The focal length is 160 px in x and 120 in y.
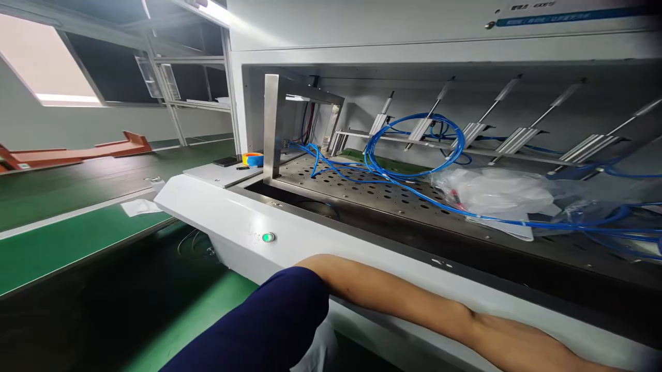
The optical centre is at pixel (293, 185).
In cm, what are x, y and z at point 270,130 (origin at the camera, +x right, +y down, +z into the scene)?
(-6.6, -20.4, 45.7)

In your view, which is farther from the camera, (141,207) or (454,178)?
(141,207)

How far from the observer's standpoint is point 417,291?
250 millimetres

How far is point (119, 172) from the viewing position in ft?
3.282

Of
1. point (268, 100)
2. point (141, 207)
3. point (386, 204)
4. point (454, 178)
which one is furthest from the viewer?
point (141, 207)

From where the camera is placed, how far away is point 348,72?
0.764 meters

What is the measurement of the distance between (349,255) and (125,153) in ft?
5.963

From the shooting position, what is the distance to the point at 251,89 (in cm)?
64.3

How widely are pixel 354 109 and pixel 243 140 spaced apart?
69.8cm

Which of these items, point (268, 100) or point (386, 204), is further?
point (386, 204)

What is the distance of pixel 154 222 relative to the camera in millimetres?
670

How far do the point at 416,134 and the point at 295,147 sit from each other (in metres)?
0.619

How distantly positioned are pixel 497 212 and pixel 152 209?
116.3 cm

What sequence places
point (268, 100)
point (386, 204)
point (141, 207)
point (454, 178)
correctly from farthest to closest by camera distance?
point (141, 207) → point (454, 178) → point (386, 204) → point (268, 100)

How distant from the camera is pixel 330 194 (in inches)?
19.79

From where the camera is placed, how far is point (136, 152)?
132.5 cm

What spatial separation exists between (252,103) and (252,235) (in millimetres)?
683

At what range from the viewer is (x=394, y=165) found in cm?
78.0

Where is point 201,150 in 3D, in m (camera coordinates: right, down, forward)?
(-1.023, -0.502, 1.788)

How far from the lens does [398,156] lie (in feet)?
3.316

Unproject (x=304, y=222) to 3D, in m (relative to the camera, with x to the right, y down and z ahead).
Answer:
(0.028, 0.127, 0.415)

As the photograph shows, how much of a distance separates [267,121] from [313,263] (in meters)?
0.461
